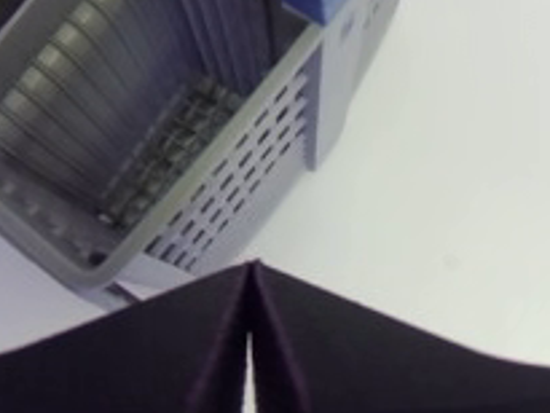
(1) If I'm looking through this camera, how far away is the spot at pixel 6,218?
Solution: 0.112 m
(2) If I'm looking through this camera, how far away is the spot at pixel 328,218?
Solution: 0.224 m
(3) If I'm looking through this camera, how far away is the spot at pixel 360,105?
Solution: 0.232 m
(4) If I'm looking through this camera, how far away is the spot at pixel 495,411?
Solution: 0.041 m
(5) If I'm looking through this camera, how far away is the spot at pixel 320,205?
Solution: 0.225 m
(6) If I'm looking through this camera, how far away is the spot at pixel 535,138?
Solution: 0.225 m
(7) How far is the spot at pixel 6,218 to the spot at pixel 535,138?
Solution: 0.195 m
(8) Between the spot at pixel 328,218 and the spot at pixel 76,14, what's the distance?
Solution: 0.119 m
